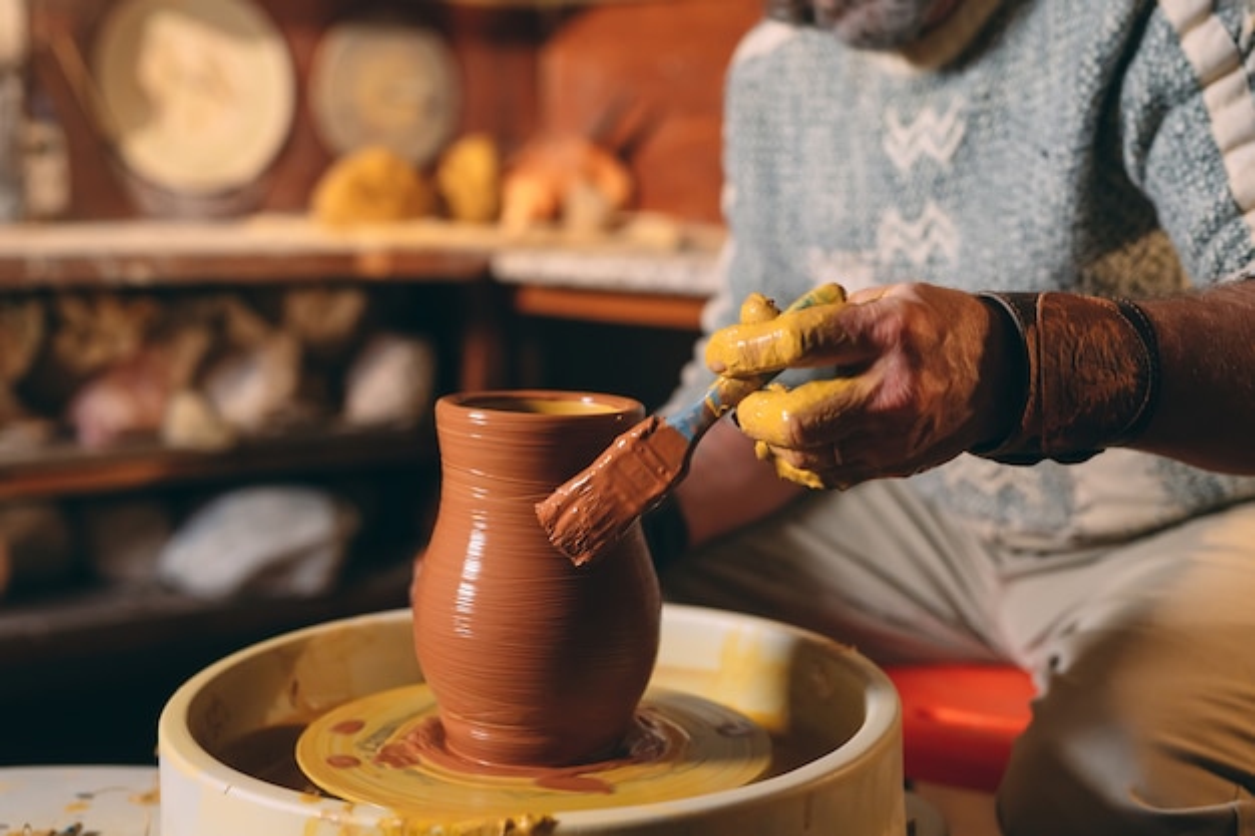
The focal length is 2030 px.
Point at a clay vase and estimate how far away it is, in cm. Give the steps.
Location: (524, 592)
Opposite edges: (512, 391), (544, 764)
Span in the image = sqrt((544 - 512)^2 + (764 - 391)^2) = 374 px
Physical span: about 21.0 cm
Depth = focal length * physical span / span in the image = 2030 * 21.0 / 374 = 114.0 cm
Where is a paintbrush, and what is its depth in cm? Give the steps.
Location: (644, 462)
Opposite edges: (556, 546), (841, 289)
Span in the image = sqrt((841 - 556)^2 + (546 - 289)^2) = 384 px
Physical span: about 20.4 cm
Depth = focal length * physical span / span in the image = 2030 * 20.4 / 384 = 107.8 cm
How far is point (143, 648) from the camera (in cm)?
241.7
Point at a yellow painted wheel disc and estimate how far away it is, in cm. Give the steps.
Location: (458, 788)
Opposite edges: (297, 760), (770, 756)
Span in the image = sqrt((770 - 297)^2 + (760 - 756)^2) = 473 px
Physical span: about 27.1 cm
Depth = focal length * physical span / span in the image = 2030 * 27.1 / 473 = 116.3 cm
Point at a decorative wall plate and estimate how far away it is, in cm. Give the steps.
Location: (385, 89)
Opposite edges: (313, 63), (458, 115)
Span in the image = sqrt((458 - 313)^2 + (115 - 63)^2) = 154 px
Physical span: about 23.6 cm
Depth = focal length * physical span / span in the image = 2030 * 23.6 / 154 = 311.1 cm
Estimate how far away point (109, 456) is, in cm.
242.5
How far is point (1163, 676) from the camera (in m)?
1.295
